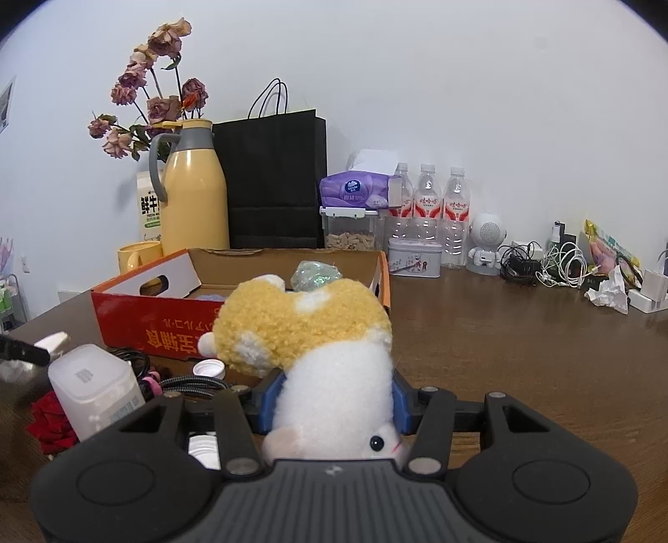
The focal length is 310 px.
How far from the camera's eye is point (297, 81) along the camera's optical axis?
59.8cm

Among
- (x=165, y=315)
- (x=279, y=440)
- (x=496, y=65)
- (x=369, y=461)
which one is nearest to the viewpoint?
(x=369, y=461)

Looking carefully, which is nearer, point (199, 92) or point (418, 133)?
point (199, 92)

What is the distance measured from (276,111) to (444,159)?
409mm

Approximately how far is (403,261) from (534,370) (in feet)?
1.140

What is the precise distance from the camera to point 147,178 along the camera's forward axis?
573mm

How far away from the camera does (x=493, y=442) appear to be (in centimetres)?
6.4

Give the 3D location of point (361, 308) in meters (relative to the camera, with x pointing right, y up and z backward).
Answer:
(0.012, -0.003, -0.143)

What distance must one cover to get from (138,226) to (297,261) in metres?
0.665

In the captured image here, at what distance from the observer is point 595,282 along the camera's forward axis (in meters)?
0.509

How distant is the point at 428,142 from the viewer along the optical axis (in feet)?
1.981

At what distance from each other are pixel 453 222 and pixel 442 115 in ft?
0.829

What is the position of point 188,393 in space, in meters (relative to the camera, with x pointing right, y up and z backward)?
(-0.122, -0.076, -0.232)

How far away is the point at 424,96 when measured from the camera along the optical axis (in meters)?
0.566

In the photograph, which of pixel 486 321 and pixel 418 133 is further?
pixel 418 133

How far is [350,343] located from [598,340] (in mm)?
411

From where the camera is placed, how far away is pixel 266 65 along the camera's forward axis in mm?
590

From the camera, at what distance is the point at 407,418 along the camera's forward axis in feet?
0.308

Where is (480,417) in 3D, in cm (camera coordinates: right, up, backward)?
(4.6, -3.6, -8.6)

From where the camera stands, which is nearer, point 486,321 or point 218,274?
point 486,321

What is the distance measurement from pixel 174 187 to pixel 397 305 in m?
0.429

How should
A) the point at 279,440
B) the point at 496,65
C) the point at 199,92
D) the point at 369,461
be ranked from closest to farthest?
the point at 369,461
the point at 279,440
the point at 199,92
the point at 496,65

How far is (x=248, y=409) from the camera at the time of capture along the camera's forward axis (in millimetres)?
96
